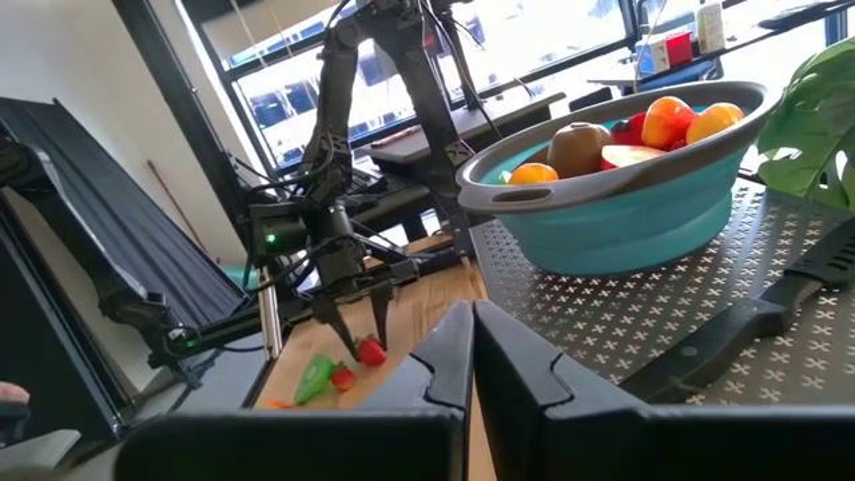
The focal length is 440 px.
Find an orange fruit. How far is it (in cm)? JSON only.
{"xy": [536, 173], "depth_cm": 24.0}
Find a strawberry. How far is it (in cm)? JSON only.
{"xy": [372, 354], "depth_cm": 52.8}
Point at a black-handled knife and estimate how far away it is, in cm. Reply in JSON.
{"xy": [696, 361], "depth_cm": 17.4}
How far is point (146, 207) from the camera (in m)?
2.822
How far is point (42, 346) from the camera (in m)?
2.063
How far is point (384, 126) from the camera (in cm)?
335.8
